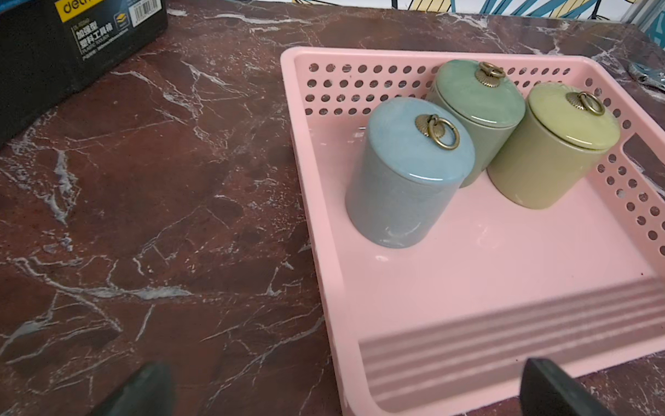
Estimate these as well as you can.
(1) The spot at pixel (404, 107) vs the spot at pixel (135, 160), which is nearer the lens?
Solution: spot at pixel (404, 107)
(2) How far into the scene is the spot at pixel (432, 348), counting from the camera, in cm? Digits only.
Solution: 27.0
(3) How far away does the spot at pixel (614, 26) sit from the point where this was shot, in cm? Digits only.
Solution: 63.6
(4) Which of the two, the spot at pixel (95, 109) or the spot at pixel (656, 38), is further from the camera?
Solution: spot at pixel (656, 38)
